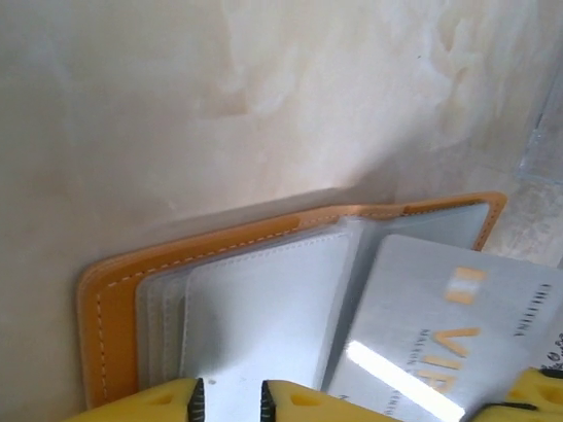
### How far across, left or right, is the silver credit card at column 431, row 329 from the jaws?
59 mm right

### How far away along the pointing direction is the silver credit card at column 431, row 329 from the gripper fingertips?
28 mm

